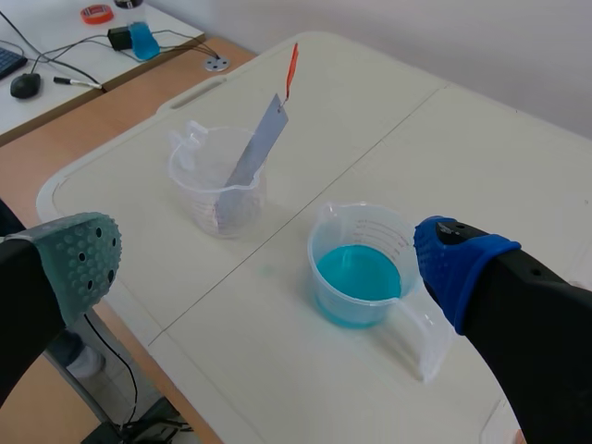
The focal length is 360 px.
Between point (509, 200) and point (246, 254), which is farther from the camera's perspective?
point (509, 200)

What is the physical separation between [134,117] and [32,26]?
59.0cm

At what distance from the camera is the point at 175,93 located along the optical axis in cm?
90.1

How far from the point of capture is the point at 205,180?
0.392 m

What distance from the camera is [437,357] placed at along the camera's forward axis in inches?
11.06

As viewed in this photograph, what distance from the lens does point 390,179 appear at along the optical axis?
436mm

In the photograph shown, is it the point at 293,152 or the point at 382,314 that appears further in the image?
the point at 293,152

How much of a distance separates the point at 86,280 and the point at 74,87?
1.015m

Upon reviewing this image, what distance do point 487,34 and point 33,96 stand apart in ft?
3.319

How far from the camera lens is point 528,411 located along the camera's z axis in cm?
7.3

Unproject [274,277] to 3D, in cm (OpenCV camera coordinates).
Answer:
(-2.7, 5.8, 36.2)

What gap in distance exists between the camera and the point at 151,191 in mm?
430

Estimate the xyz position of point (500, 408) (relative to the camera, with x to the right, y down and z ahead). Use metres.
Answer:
(0.162, 0.153, 0.290)

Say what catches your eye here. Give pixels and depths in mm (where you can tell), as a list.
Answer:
- blue beaker (360,268)
- side desk (55,55): 985 mm

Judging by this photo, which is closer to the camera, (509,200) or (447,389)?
(447,389)

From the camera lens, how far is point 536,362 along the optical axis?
0.232 feet

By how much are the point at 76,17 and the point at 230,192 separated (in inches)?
47.05

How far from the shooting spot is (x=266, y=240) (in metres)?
0.387
